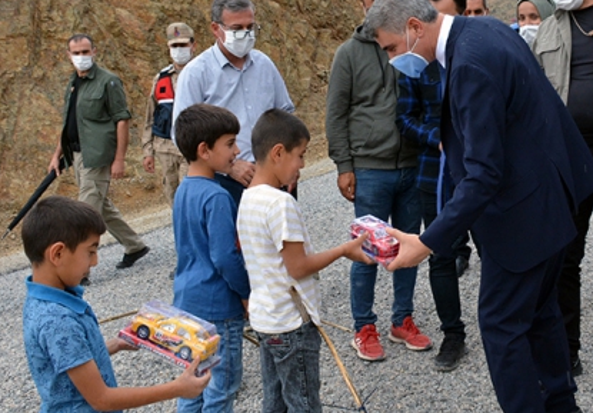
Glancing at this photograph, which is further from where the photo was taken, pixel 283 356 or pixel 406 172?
pixel 406 172

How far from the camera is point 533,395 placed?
114 inches

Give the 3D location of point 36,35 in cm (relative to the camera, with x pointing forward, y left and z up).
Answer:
(1252, 467, 313)

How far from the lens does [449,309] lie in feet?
13.2

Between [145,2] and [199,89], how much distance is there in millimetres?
10371

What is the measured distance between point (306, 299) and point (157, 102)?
4148mm

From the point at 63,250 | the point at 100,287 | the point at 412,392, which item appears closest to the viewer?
the point at 63,250

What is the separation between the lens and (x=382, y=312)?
4952mm

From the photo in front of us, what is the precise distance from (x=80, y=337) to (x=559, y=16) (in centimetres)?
292

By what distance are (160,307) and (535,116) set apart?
1.71 metres

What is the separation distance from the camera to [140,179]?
11546 mm

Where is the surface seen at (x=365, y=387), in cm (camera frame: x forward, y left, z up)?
(391, -41, -105)

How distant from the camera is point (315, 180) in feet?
35.1

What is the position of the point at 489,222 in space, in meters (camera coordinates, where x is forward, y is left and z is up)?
(2.80, -0.83, -0.07)

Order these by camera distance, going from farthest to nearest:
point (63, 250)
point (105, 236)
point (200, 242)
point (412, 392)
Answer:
point (105, 236)
point (412, 392)
point (200, 242)
point (63, 250)

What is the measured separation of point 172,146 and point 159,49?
7.66 meters

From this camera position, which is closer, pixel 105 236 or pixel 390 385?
pixel 390 385

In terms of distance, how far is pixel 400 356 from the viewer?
167 inches

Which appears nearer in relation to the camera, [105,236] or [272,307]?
[272,307]

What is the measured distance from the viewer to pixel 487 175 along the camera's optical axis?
2.61m

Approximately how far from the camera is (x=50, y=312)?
237 centimetres

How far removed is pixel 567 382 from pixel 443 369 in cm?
96

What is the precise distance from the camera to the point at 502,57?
2604 millimetres
